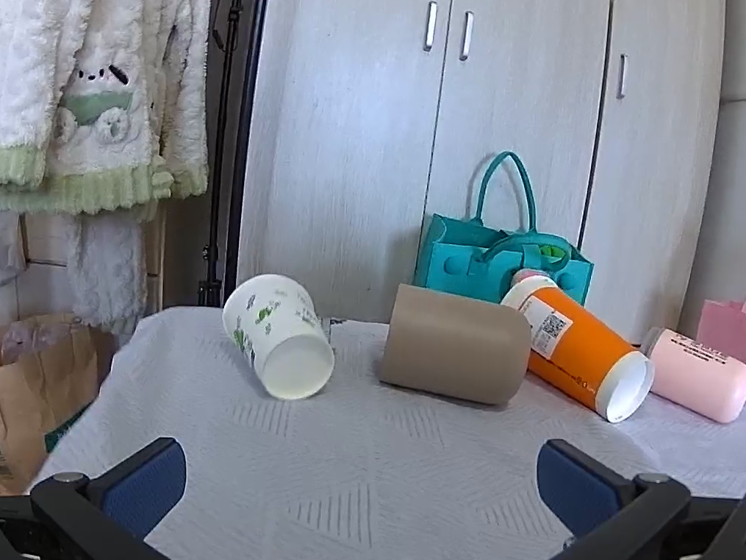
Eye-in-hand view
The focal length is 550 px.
If I drag the pink cup at (699, 373) straight toward the orange cup at (585, 349), which way does it move in the image, left or right? -> left
Listing the pink cup at (699, 373) and the orange cup at (585, 349) by position from left to right, someone accidentally reversed the order. Which ended up last, the pink cup at (699, 373) or the orange cup at (585, 349)? -> the orange cup
If a scanner bar swept this photo starting at its right side, which would it pass over later, the brown cup at (453, 353) or the white paper cup at (280, 346)? -> the white paper cup
Counting sideways only, which of the brown cup at (453, 353) or the white paper cup at (280, 346) sits farther from the right side of the frame? -> the white paper cup
